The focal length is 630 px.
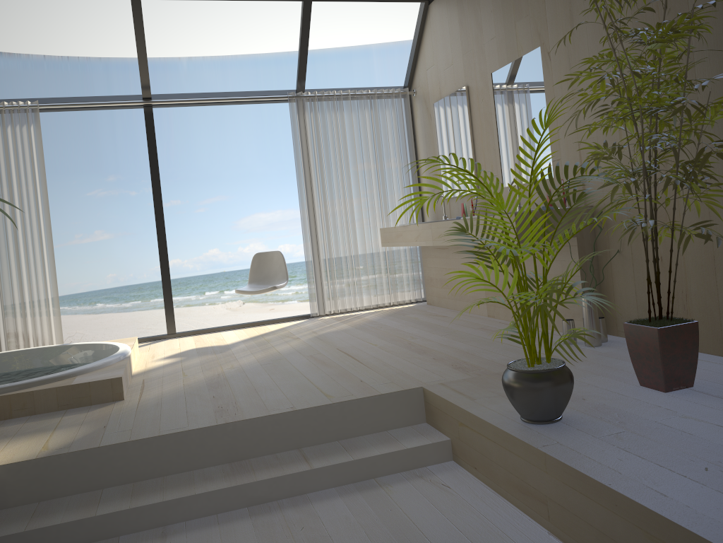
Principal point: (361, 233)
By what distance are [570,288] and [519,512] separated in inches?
31.9

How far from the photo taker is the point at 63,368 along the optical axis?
14.5 feet

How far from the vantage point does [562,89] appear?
3904mm

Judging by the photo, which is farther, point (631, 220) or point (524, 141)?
point (631, 220)

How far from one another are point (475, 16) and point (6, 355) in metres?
4.32

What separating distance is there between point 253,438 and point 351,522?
2.23 ft

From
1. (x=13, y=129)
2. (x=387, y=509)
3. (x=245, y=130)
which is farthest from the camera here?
(x=245, y=130)

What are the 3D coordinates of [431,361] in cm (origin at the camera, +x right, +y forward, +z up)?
(39, 349, -71)

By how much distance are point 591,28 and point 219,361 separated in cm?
309

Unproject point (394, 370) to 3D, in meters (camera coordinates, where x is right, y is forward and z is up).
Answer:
(0.18, 3.36, -0.74)

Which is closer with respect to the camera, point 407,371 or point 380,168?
point 407,371

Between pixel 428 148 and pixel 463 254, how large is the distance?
1.27 meters

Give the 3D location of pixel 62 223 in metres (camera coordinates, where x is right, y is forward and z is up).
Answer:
(-6.86, 14.35, 0.25)

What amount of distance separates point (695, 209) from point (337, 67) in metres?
13.9

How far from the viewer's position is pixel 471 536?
2038 millimetres

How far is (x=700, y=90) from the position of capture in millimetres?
2921

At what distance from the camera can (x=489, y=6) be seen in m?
4.63

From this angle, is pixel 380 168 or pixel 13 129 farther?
pixel 380 168

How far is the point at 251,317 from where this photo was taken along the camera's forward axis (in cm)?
1580

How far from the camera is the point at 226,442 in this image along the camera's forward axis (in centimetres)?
269

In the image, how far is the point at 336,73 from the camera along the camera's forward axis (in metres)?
16.1

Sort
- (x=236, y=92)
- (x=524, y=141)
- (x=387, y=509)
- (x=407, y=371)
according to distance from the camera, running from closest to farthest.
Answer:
(x=524, y=141), (x=387, y=509), (x=407, y=371), (x=236, y=92)

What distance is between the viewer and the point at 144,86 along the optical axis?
17.7 feet
